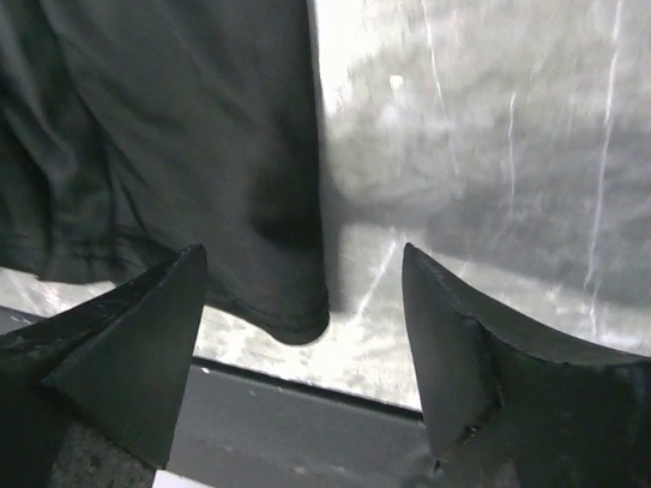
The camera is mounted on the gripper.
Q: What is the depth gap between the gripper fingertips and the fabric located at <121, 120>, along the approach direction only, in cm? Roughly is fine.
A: 5
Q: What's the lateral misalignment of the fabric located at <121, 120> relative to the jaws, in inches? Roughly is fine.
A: 3 left
